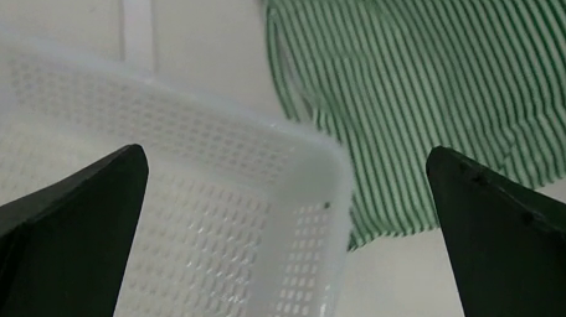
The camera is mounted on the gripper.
<question>Which way, and how far, should the hand shift sideways to be centered on the white basket located at (227, 297)? (in cm)</question>
<answer>6.0 centimetres to the left</answer>
<question>How far to go forward till I'm level with the white basket located at (227, 297)? (in cm)</question>
<answer>Roughly 6.0 centimetres</answer>
